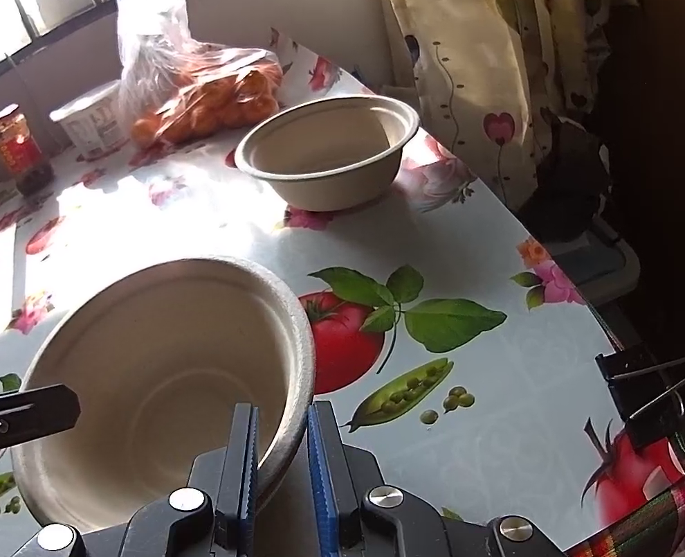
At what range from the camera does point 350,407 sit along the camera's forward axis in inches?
7.50

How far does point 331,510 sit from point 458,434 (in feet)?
0.367

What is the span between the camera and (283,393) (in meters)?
0.161

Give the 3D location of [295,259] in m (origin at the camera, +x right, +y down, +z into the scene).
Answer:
(-0.030, -0.012, 0.274)

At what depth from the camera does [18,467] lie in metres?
0.111

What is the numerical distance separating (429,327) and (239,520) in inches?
6.33

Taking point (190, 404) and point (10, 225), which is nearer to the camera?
point (190, 404)

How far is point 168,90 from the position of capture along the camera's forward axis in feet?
1.508

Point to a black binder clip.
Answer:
(650, 388)

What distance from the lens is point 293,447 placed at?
118mm

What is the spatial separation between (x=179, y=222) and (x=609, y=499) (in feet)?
1.153

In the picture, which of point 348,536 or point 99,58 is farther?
point 99,58

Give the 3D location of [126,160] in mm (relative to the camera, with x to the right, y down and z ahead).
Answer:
(-274, -159, 489)

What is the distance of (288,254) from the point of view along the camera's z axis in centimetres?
27.9

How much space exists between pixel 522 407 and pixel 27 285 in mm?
409

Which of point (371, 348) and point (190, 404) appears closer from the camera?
point (190, 404)

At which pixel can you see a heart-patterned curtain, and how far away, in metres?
(496, 0), 0.403 metres

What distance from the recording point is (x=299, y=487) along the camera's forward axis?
164 millimetres

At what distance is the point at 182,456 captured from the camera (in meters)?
0.164
